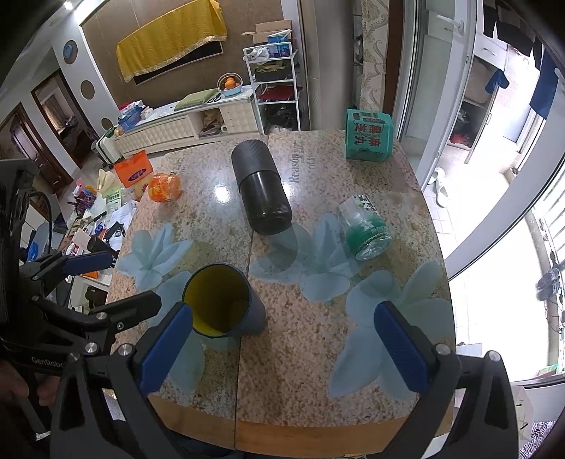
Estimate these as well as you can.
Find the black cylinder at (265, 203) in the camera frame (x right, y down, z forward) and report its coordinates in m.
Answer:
(-0.028, -0.054, 0.310)
